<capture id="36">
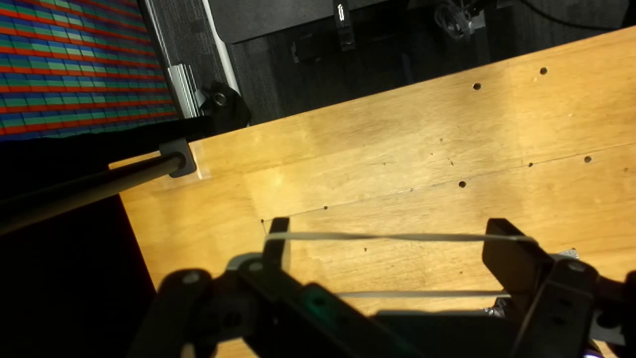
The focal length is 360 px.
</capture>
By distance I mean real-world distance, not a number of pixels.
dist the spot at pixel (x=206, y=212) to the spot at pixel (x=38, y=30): 72.5 centimeters.
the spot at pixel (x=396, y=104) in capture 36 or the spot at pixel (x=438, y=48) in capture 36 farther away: The spot at pixel (x=438, y=48) in capture 36.
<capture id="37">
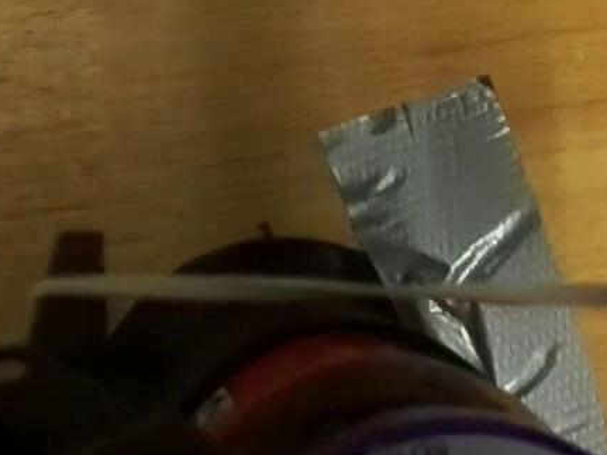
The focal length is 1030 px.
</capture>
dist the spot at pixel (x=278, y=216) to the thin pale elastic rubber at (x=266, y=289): 2.1 centimeters.
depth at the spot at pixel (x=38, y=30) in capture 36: 90.4 centimeters.
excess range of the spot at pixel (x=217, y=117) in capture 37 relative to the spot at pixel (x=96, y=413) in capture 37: 15.3 centimeters.
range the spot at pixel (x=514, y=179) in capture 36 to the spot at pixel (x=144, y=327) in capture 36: 52.9 centimeters.
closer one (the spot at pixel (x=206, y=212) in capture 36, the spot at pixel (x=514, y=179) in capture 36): The spot at pixel (x=514, y=179) in capture 36.
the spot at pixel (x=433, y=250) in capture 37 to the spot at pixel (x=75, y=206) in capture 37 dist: 9.1 centimeters.
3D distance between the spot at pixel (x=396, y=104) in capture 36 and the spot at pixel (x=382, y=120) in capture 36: 3.1 centimeters.
